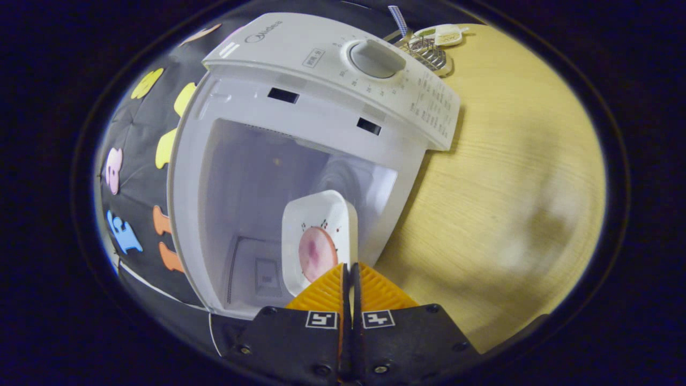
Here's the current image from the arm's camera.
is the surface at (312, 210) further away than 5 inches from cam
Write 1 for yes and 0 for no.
1
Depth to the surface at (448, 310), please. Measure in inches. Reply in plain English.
Its depth is about 4.4 inches.
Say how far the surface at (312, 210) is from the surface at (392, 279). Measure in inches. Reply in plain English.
roughly 5.7 inches
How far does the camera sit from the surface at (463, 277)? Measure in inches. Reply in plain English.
4.6 inches from the camera.
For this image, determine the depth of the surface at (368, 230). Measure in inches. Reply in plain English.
Around 7.3 inches.
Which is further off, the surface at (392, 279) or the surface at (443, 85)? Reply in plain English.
The surface at (392, 279), by depth.
